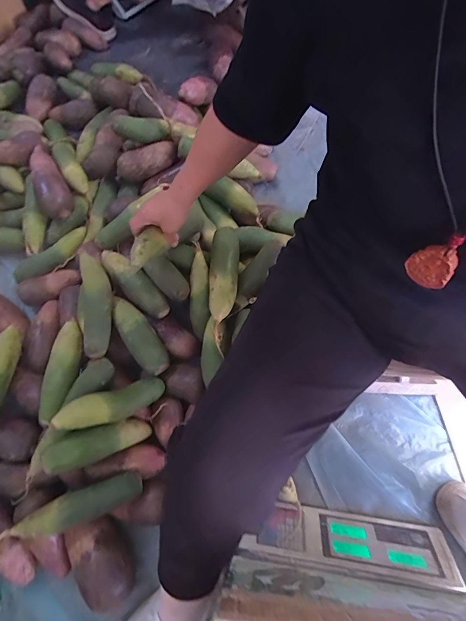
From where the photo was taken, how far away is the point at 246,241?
2.408ft

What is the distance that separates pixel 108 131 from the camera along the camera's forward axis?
3.142ft

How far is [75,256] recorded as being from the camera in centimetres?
84.2

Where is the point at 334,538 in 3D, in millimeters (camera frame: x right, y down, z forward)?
(165, 374, 556)

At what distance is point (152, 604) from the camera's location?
519mm

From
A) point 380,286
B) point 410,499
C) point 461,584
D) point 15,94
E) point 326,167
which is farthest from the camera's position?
point 15,94

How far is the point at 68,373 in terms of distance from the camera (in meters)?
0.651

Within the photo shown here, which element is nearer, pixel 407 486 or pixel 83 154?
pixel 407 486

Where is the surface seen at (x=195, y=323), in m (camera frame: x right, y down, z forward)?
(-0.080, 0.028, 0.720)

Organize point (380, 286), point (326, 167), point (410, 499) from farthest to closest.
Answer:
point (410, 499) → point (326, 167) → point (380, 286)

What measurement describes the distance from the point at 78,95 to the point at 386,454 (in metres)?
1.270

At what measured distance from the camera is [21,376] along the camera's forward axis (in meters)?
0.687

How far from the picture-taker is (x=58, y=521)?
0.523 metres

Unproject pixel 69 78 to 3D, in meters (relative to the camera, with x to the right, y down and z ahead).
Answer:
(-0.516, -0.730, 1.102)

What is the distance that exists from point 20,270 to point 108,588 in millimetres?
673

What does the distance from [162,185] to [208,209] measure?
12.6cm

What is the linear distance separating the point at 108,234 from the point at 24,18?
1111 millimetres

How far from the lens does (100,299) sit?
68.4cm

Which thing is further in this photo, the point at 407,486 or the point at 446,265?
the point at 407,486

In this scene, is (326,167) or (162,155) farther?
(162,155)

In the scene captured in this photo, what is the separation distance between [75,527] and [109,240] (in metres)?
0.576

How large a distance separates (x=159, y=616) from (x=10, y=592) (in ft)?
1.104

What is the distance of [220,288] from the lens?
0.643 m
